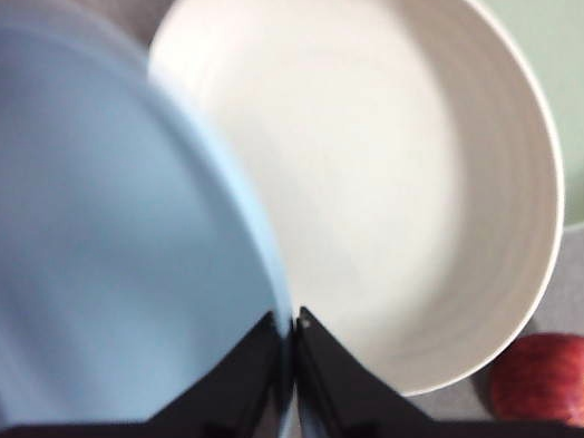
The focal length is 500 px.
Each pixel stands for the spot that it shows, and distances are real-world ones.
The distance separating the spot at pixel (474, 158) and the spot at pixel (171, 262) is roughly 118 mm.
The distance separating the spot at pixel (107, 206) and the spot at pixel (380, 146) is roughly 113 mm.
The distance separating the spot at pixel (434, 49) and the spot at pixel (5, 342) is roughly 200 mm.
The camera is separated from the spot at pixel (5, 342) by 200 mm.
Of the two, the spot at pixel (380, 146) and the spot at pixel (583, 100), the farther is the spot at pixel (583, 100).
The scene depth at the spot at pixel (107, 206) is 163 mm.
